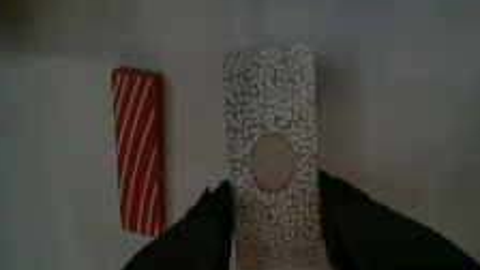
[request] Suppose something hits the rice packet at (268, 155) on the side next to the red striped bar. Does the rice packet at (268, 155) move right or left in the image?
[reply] right
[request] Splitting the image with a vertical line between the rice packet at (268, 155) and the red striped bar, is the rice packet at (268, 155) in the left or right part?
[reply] right
